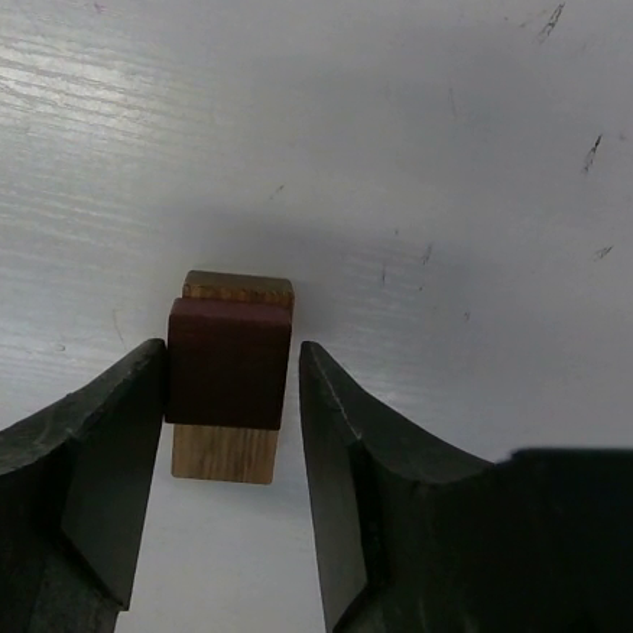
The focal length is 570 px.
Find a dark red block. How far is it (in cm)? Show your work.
Position in the image: (229, 344)
Edges: (222, 425), (232, 303)
Span in the image = sqrt((232 - 222)**2 + (425 - 303)**2) = 122 px
True span ~ 3.2 cm
Distance = focal length * true span / span in the image = 570 * 3.2 / 122 = 15.0 cm
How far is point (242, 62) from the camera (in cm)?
14.7
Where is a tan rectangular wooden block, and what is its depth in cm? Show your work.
Position in the image: (216, 453)
Edges: (173, 450), (273, 457)
Span in the image = sqrt((273 - 173)**2 + (457 - 450)**2) = 100 px
True span ~ 2.8 cm
Distance = focal length * true span / span in the image = 570 * 2.8 / 100 = 16.0 cm
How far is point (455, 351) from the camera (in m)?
0.171
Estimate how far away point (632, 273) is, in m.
0.165
